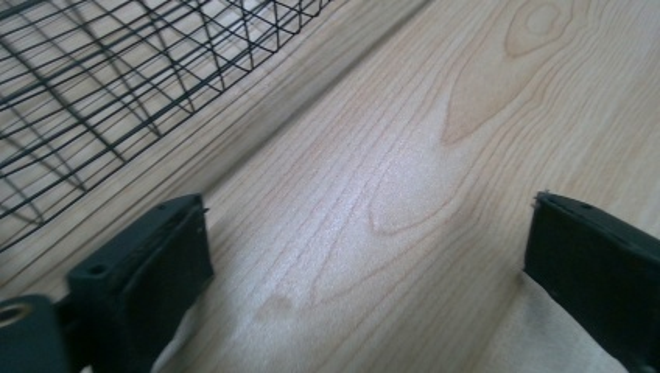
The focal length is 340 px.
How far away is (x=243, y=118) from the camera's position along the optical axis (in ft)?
0.392

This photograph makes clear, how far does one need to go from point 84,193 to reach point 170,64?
2.23 inches

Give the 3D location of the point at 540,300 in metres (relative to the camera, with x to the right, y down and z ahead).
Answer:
(0.059, 0.032, 0.094)

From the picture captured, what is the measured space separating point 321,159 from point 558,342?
3.34 inches

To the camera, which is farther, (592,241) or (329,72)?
(329,72)

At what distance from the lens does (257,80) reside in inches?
4.97

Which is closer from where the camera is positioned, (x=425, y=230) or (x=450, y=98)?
(x=425, y=230)

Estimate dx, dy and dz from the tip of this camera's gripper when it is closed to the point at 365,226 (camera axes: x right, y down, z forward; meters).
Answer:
(0.001, 0.005, -0.011)

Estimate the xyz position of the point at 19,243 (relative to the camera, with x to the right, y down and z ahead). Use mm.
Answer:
(-90, 16, 97)

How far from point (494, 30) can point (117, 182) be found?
15.9 cm

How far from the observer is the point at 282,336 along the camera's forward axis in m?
0.088

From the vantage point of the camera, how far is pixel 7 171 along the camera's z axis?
10.7cm

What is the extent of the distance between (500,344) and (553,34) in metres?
0.133

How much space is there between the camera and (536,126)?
4.83 inches

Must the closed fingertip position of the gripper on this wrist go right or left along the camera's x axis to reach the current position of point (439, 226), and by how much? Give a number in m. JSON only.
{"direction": "right", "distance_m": 0.024}

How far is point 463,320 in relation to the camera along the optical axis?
91mm

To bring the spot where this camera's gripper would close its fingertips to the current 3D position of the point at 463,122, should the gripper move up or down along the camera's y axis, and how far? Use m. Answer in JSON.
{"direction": "up", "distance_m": 0.031}

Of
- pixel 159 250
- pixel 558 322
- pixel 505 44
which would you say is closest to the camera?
pixel 159 250

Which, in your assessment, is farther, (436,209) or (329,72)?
(329,72)

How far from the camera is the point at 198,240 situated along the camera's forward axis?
0.256 feet

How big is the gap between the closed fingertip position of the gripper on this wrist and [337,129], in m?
0.029

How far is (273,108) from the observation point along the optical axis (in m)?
0.122

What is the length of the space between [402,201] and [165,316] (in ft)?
0.235

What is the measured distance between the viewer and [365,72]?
131 mm

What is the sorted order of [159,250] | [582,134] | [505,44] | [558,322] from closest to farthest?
1. [159,250]
2. [558,322]
3. [582,134]
4. [505,44]

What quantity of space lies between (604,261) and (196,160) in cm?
11.1

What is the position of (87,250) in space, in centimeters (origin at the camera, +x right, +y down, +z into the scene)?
(-7.0, 1.9, 9.7)
